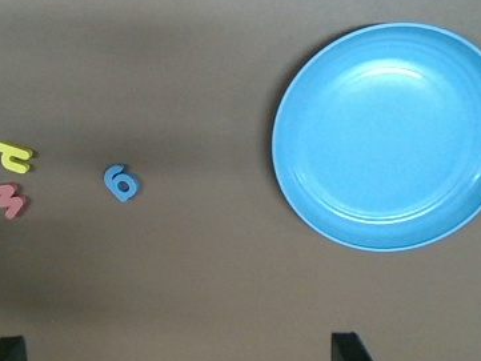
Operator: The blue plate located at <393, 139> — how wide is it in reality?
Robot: 0.196 meters
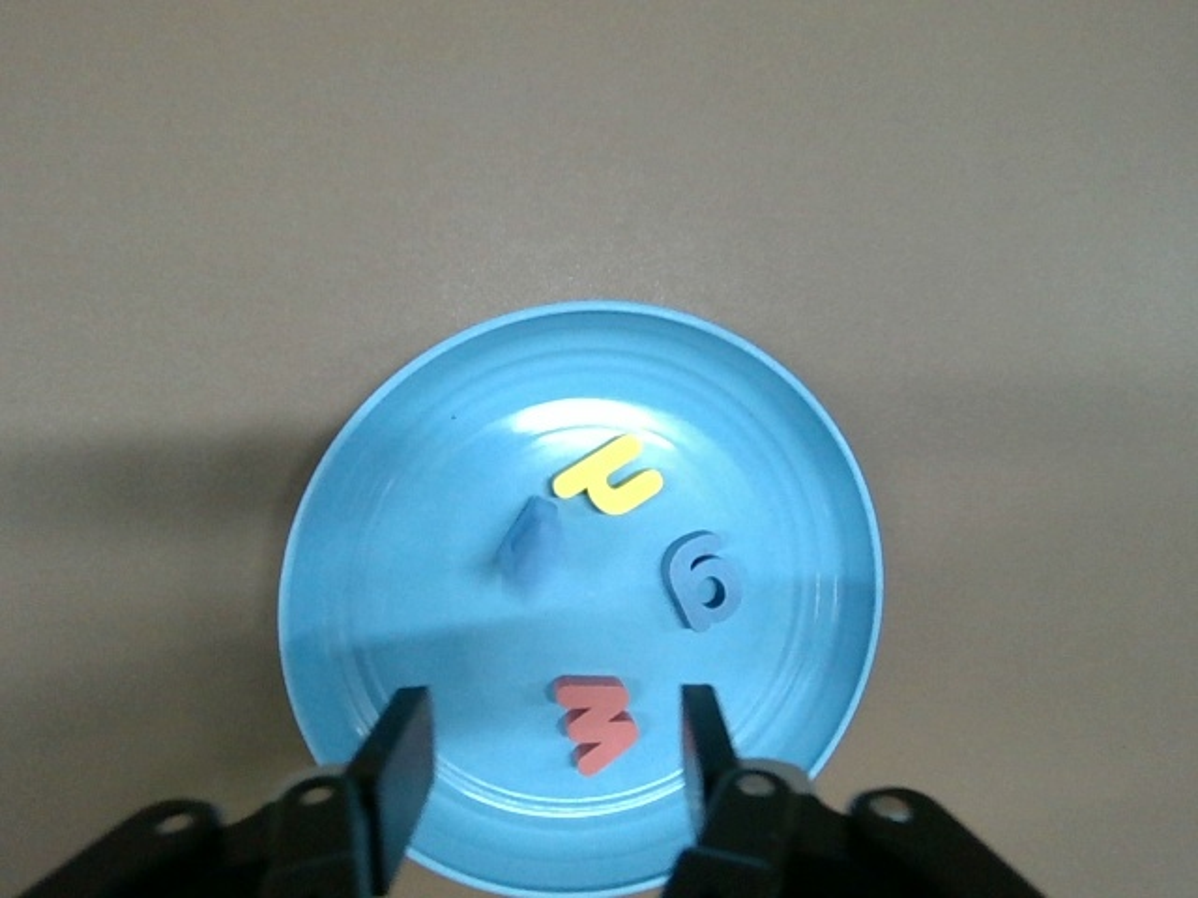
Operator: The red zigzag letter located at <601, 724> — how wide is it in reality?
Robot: 0.021 meters
